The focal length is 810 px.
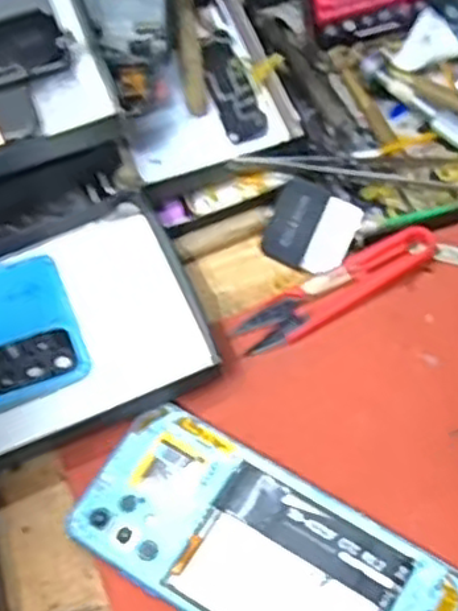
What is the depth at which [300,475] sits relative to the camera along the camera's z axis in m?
0.335

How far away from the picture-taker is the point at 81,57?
0.383 m

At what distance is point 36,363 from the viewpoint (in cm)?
35.9

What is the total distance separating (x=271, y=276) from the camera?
396mm

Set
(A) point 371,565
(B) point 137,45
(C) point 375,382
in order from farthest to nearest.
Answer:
(B) point 137,45
(C) point 375,382
(A) point 371,565

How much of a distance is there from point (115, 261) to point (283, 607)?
17.5 centimetres

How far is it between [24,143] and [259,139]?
4.60 inches

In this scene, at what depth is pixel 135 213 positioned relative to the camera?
392 millimetres

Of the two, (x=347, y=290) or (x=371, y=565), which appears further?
(x=347, y=290)

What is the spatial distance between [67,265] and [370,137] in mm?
161

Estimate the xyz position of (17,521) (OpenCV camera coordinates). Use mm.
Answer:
(-92, 95, 348)

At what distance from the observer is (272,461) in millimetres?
339

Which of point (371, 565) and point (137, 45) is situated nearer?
point (371, 565)

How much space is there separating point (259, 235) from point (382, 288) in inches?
2.63

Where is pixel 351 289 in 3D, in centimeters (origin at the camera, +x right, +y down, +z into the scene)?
(5.6, -0.7, 37.5)

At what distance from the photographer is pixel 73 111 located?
36.8 cm

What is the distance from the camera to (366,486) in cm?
33.1

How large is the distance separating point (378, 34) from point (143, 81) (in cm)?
13.3

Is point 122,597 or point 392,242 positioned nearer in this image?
point 122,597

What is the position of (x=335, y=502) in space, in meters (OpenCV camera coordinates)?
(0.044, 0.081, 0.327)

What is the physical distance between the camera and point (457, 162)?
1.323 ft

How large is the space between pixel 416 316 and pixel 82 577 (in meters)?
0.187

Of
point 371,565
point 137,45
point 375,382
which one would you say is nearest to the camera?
point 371,565
